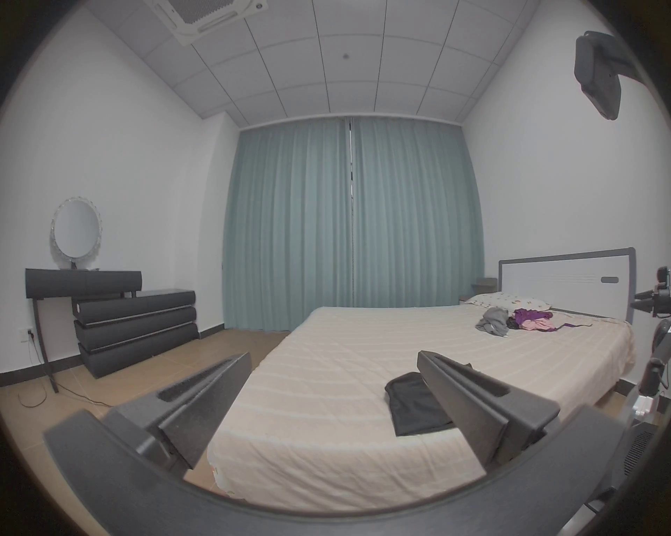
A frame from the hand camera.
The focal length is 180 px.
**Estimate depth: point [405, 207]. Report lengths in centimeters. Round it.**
197cm

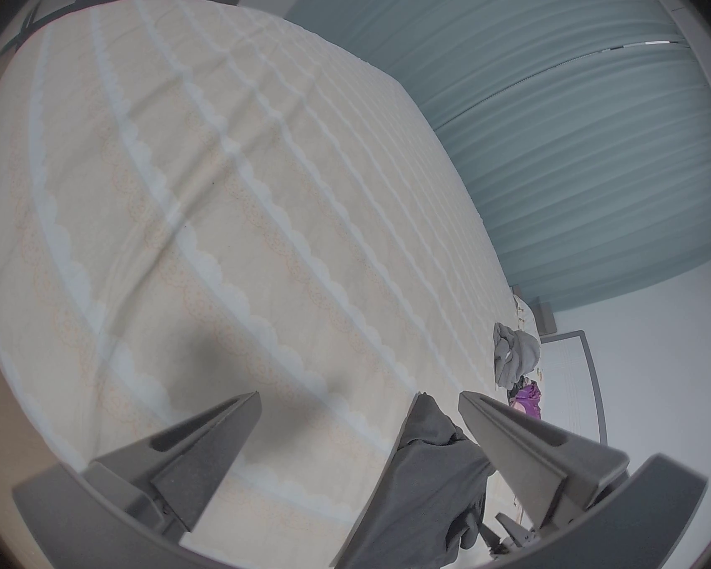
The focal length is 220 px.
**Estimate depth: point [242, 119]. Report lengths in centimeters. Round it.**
17cm

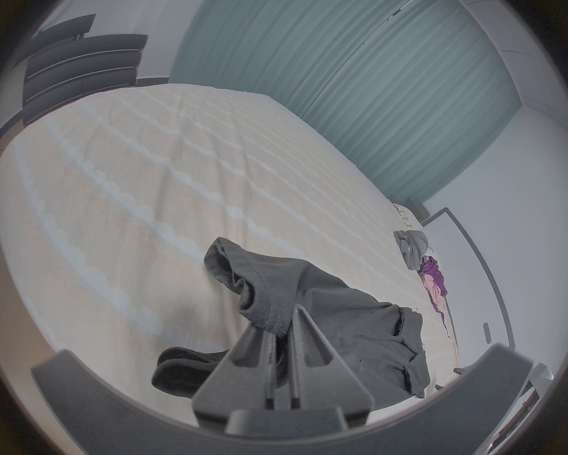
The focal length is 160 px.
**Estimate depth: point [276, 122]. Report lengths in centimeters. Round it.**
58cm

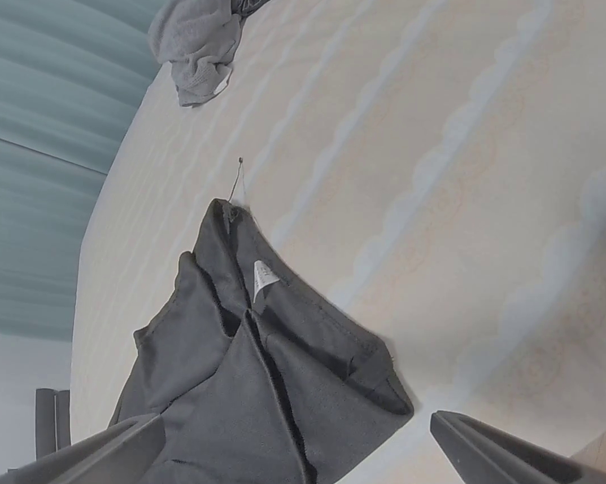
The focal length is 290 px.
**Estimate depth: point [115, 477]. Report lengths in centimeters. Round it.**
5cm

